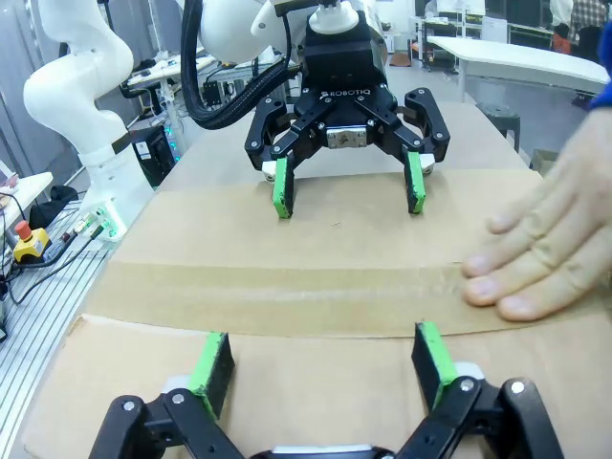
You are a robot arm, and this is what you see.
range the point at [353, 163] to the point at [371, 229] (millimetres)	307
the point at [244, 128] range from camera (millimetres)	675
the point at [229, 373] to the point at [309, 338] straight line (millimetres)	43
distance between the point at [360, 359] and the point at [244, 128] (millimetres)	614
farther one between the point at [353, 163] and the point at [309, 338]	point at [353, 163]
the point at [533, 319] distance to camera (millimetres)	147
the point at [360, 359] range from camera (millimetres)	152
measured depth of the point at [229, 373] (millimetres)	140
